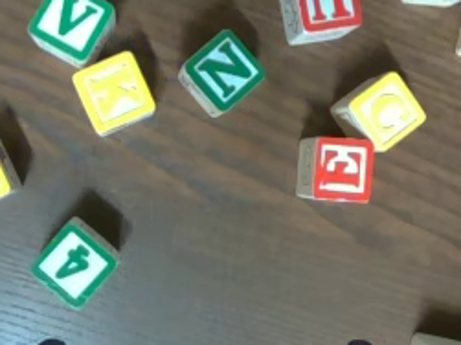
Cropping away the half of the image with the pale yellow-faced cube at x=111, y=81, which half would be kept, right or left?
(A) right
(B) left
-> A
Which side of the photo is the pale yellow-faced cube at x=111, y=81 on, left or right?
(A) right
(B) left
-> B
